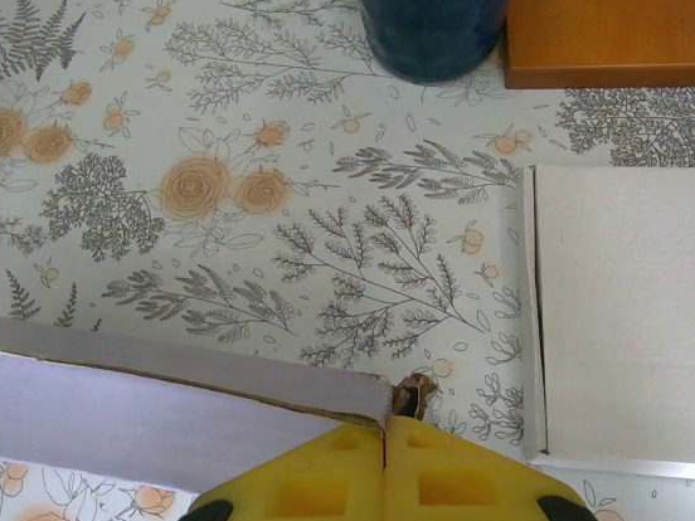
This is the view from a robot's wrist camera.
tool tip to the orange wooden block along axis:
239 mm.
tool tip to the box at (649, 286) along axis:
113 mm.
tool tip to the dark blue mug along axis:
199 mm.
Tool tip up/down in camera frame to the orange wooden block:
Up.
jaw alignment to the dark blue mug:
28 mm right, 80 mm up.
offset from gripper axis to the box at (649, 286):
115 mm right, 27 mm down.
